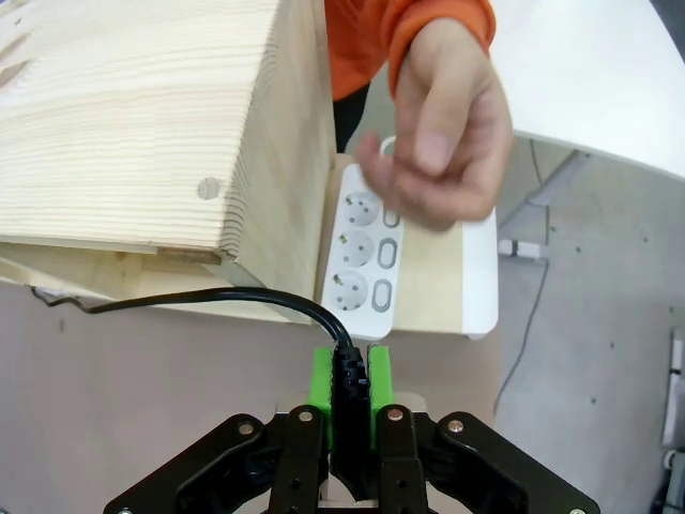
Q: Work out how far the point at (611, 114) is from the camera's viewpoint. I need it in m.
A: Around 0.537 metres.
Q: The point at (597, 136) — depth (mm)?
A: Around 525 millimetres.
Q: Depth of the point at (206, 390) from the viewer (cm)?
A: Around 43.1 centimetres.
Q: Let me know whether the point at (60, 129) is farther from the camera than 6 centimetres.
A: Yes.
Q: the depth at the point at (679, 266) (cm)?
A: Around 133.8 centimetres.
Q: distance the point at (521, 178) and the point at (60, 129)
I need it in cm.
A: Around 161.6 centimetres.
